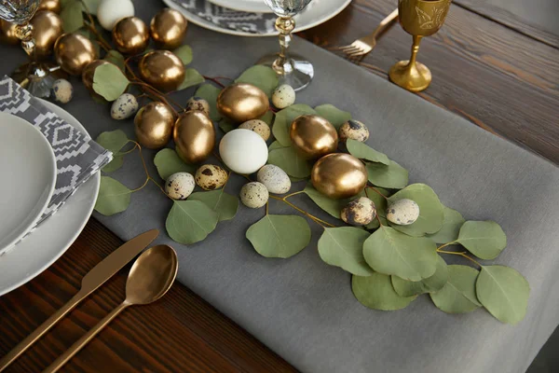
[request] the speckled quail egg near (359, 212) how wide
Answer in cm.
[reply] approx. 2.5 cm
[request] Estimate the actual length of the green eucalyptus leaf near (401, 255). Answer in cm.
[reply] approx. 6.9 cm
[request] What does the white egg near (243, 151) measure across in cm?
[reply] approx. 4.3 cm
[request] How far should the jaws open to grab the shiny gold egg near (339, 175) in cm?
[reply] approx. 4.3 cm
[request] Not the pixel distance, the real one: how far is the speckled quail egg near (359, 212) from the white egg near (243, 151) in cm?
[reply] approx. 13.0 cm
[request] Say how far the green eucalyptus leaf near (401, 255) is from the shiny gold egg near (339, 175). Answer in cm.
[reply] approx. 9.6 cm
